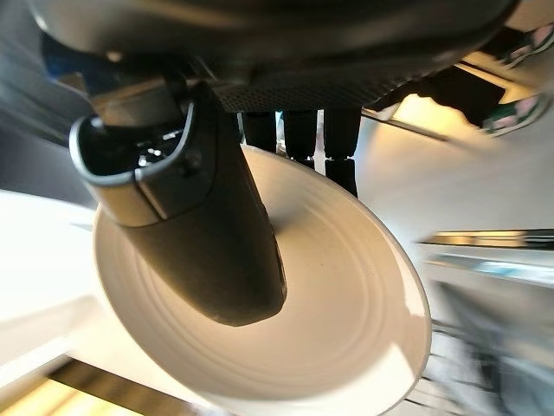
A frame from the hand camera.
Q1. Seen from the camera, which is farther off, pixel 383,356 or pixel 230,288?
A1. pixel 383,356

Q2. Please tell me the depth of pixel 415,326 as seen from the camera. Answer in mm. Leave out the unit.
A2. 111

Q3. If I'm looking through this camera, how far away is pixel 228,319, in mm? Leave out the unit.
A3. 93

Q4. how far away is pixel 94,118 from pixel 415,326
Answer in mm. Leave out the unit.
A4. 133

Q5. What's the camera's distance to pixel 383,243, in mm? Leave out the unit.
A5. 106

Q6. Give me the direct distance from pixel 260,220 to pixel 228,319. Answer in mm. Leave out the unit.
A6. 41

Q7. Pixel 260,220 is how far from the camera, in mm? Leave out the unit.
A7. 76

